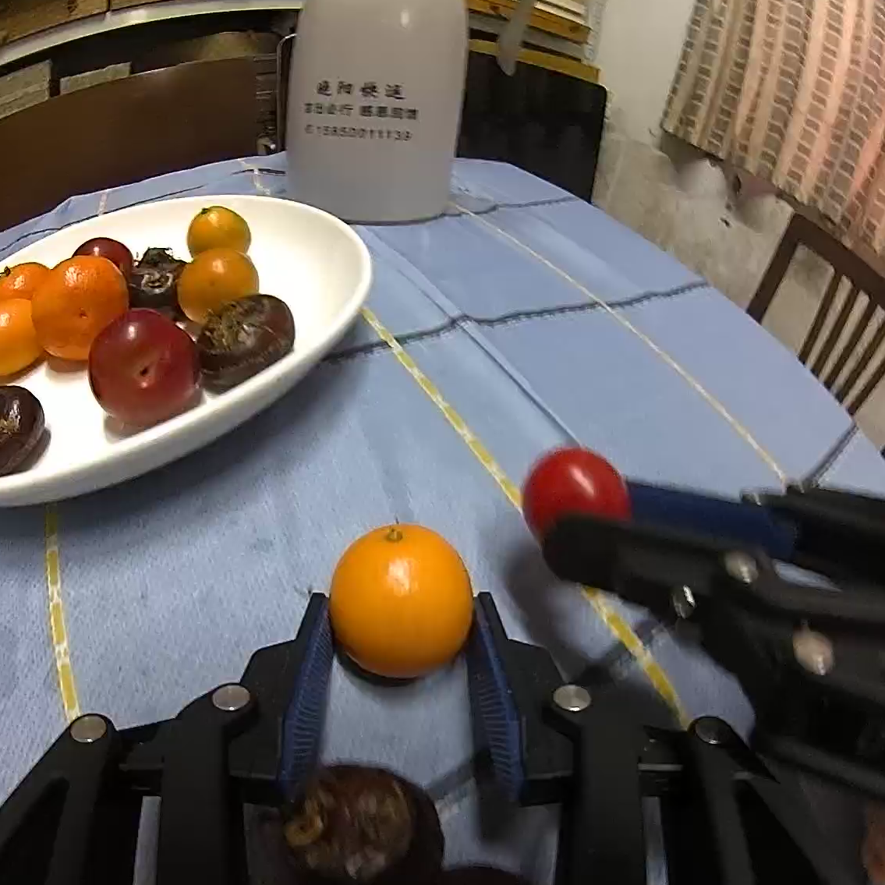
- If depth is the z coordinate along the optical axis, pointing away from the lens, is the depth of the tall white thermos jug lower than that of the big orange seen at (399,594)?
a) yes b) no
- b
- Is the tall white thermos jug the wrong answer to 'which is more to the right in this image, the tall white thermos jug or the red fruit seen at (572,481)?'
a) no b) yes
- b
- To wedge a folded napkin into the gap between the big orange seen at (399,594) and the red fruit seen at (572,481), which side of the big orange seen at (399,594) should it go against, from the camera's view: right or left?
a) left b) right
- b
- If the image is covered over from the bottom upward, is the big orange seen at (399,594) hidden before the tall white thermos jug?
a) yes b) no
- a
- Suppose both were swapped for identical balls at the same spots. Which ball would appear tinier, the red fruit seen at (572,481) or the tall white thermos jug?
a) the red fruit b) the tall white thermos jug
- b
